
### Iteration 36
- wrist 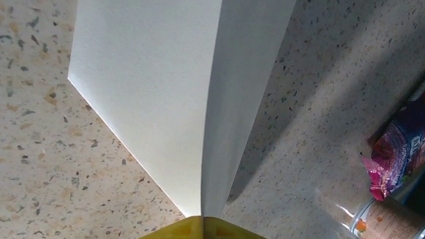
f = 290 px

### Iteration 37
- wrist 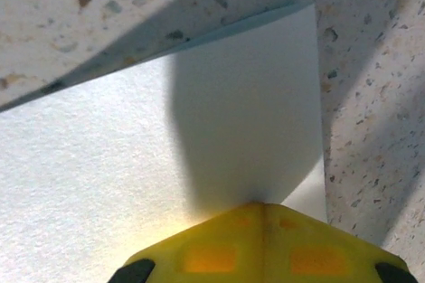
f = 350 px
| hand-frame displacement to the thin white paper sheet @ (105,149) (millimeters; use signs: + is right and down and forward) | (-28, -36, -17) |
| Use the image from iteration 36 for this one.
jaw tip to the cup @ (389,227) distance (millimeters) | 371 |
